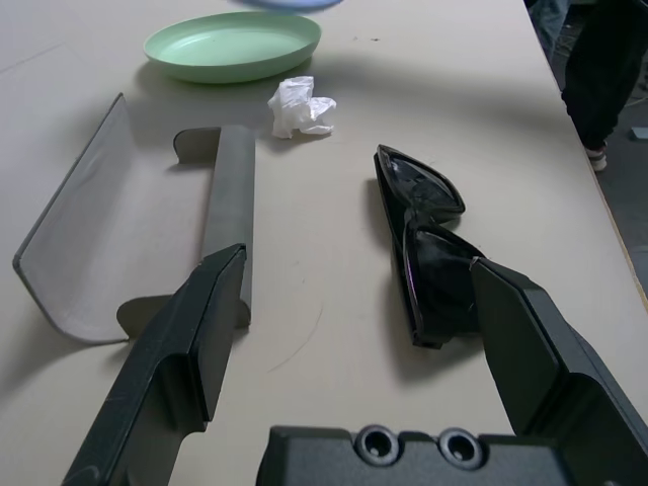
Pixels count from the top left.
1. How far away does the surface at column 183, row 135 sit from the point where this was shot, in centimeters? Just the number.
28.1
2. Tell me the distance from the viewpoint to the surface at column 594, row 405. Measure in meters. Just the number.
0.075
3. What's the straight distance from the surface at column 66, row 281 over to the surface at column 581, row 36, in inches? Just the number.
62.3
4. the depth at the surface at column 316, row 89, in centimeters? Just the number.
38.7
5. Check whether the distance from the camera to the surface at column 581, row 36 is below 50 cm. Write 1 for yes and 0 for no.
0
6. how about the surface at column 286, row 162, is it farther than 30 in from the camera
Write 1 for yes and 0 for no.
0
